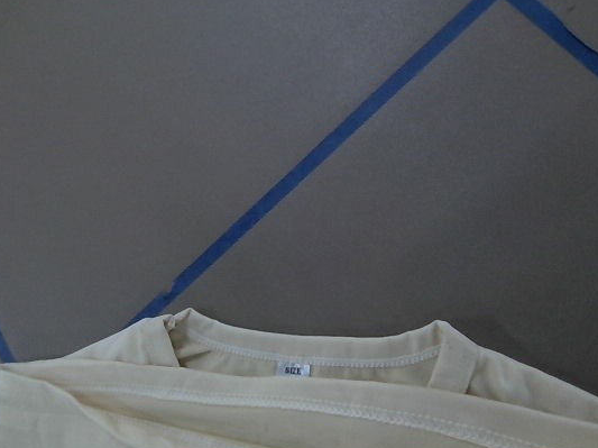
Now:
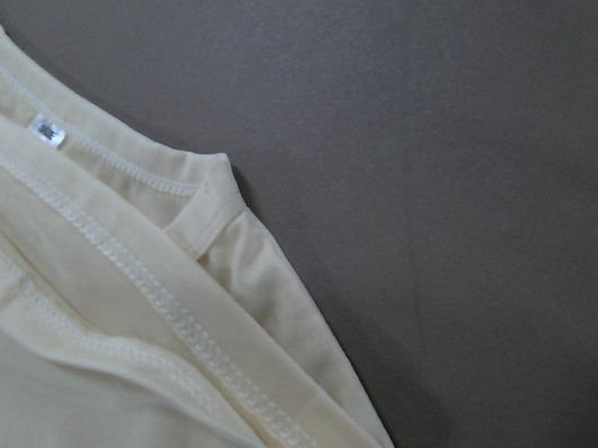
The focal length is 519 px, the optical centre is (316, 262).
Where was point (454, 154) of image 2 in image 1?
out of view
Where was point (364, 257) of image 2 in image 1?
out of view
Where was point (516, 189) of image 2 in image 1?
out of view
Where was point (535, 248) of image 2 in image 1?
out of view
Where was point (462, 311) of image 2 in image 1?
out of view
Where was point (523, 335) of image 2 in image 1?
out of view
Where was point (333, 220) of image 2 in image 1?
out of view
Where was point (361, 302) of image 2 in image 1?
out of view
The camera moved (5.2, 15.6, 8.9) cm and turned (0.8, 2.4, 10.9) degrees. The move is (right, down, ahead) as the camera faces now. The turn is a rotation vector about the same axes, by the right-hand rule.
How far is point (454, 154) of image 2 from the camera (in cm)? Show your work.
In image 1: out of view, so can't triangulate
Estimated depth ≈ 15.8 cm
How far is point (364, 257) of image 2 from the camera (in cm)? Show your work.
In image 1: out of view, so can't triangulate
Estimated depth ≈ 16.4 cm
